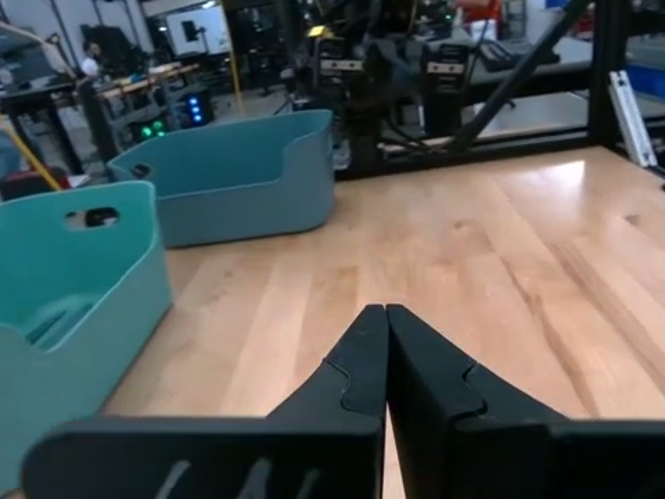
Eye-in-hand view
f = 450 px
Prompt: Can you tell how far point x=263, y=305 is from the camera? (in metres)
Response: 0.435 metres

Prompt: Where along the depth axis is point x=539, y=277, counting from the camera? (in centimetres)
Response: 39.2 centimetres

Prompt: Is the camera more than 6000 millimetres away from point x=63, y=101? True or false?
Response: false

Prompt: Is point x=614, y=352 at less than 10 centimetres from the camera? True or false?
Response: false

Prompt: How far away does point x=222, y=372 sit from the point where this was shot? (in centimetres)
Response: 35.5 centimetres

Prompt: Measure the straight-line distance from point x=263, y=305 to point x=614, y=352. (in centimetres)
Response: 29.3 centimetres

